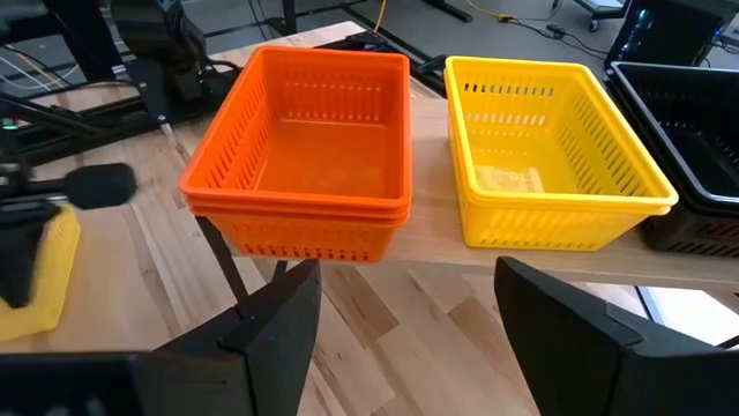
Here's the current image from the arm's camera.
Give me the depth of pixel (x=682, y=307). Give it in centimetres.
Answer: Approximately 39.2 cm
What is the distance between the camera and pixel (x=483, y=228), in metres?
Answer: Approximately 0.232 m
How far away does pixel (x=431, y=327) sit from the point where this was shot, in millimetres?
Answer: Approximately 369 mm
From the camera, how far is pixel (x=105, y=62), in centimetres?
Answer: Approximately 82.7 cm
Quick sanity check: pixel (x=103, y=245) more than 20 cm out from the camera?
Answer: Yes
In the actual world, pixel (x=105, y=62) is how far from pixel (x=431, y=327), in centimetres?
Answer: Approximately 91.7 cm
